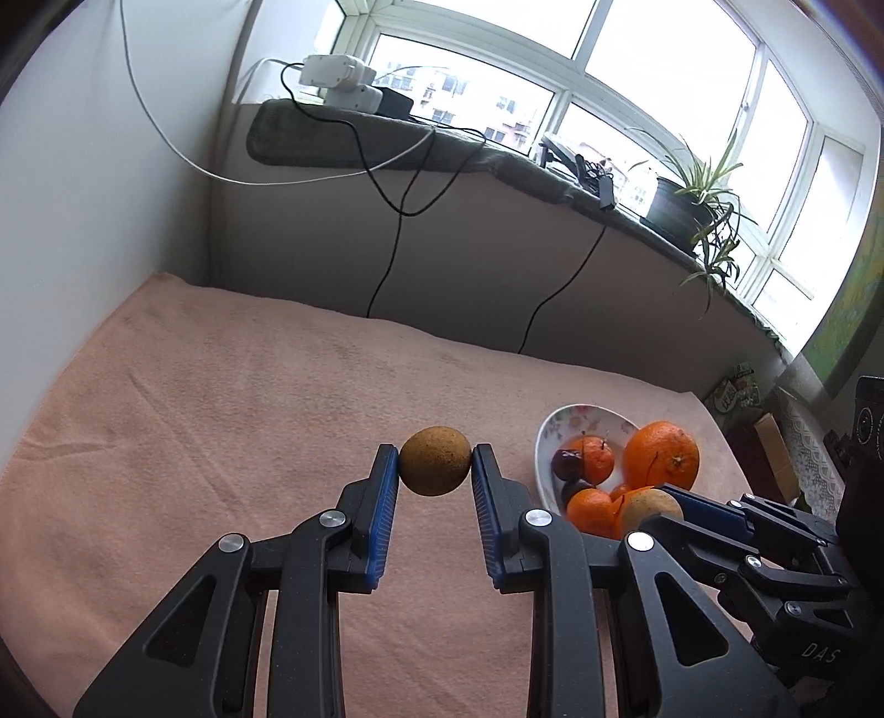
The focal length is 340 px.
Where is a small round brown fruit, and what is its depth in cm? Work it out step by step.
Location: (434, 459)
Endpoints: (398, 461), (470, 461)
Size in pixels = 470 − 398 = 72 px
Real size ≈ 2.5 cm
Distance = focal length × real size / size in pixels = 340 × 2.5 / 72 = 11.8 cm
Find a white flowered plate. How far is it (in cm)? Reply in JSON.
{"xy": [575, 420], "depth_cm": 28.0}
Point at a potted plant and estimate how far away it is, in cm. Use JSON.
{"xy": [698, 212], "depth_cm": 41.1}
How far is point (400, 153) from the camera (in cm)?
34.3
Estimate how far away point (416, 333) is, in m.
0.34
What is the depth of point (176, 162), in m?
0.24
